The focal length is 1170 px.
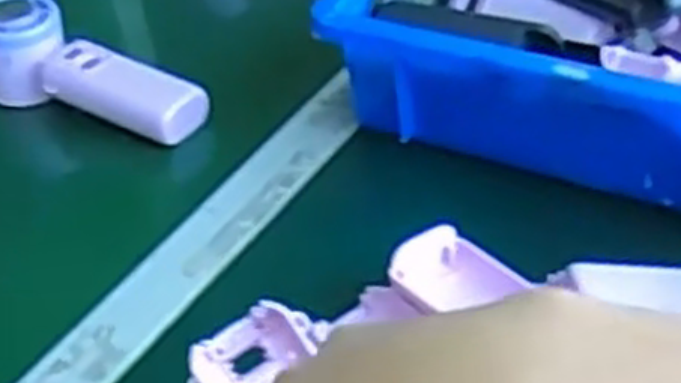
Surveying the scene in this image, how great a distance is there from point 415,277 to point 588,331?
28.1 cm

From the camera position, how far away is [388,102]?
639 mm

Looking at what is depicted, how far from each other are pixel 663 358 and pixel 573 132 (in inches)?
14.02

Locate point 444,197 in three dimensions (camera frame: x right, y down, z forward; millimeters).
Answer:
(56, 3, 633)

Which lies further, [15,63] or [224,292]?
[15,63]

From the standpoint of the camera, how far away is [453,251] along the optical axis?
537 mm

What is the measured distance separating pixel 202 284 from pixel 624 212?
0.719 feet

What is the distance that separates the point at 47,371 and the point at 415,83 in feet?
0.783

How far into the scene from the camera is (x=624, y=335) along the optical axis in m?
0.243

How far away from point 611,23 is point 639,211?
0.101 m

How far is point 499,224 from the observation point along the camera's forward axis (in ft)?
2.029

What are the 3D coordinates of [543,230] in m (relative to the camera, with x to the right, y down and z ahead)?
(0.106, 0.021, 0.613)

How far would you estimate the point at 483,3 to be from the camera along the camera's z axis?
2.129 feet

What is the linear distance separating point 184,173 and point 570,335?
1.544 ft

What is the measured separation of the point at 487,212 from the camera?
24.54 inches

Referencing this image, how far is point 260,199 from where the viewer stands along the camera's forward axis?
626 millimetres

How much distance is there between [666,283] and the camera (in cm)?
51.8

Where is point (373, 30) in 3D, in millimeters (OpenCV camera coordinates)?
(17, -84, 617)

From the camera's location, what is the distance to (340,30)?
0.623m
